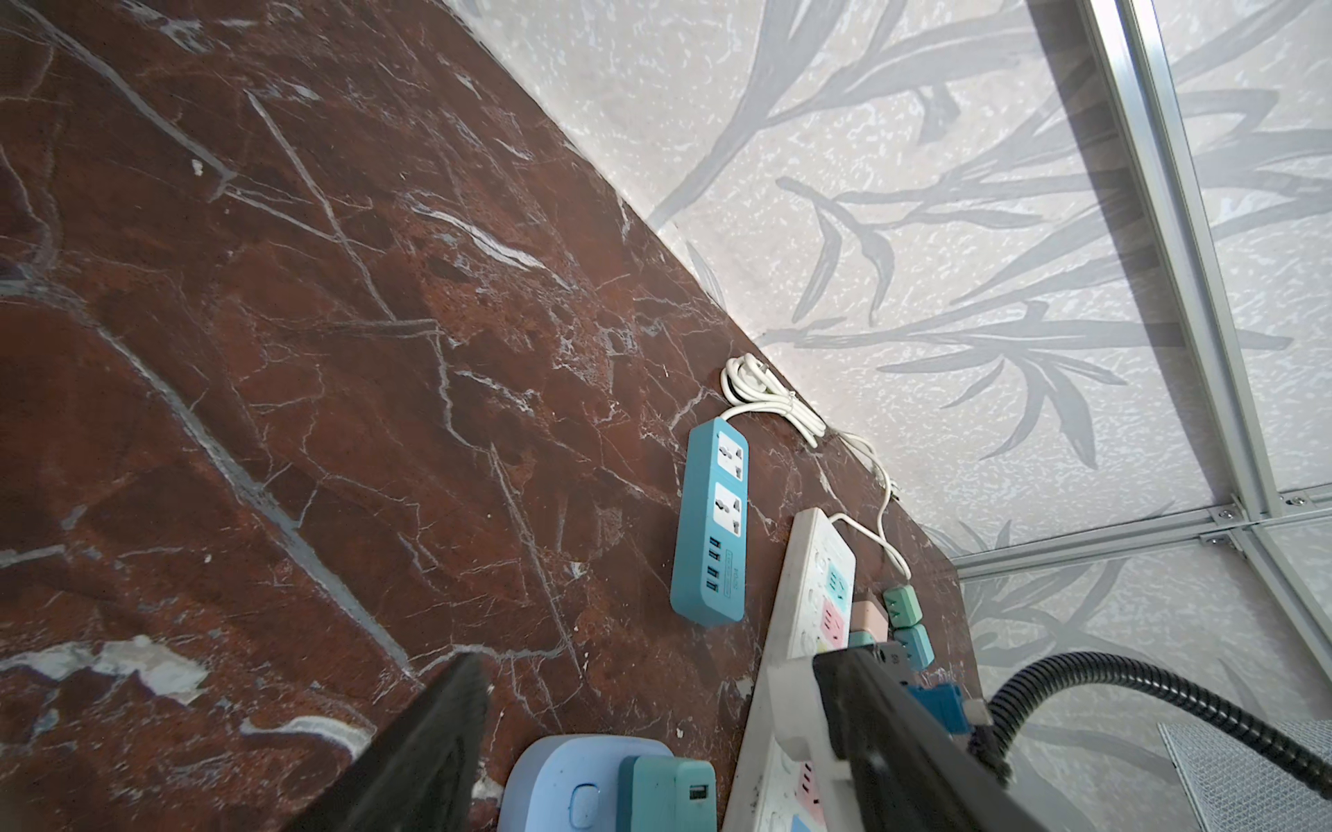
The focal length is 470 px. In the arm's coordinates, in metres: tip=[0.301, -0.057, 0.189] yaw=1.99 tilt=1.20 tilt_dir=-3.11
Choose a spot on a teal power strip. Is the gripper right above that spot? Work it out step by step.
Teal power strip: at (709, 528)
Going straight down, the gripper lands at: (366, 716)
Offset right in the picture ≈ 0.195 m
Offset up in the picture ≈ 0.118 m
Picture right, in the arm's axes = (cos(yaw), sin(yaw)) = (cos(1.99), sin(1.99)) = (-0.407, 0.913)
Picture up, in the arm's axes = (-sin(yaw), cos(yaw)) = (-0.913, -0.407)
Move = offset right × picture right + offset up × picture up = 0.195 × (-0.407, 0.913) + 0.118 × (-0.913, -0.407) = (-0.187, 0.130) m
Target = tip + move = (0.301, -0.057) + (-0.187, 0.130) = (0.114, 0.073) m
Distance to move = √((-0.187)² + 0.130²) = 0.228 m
Lined up (within 0.02 m)? 0.228 ≥ 0.02, so no
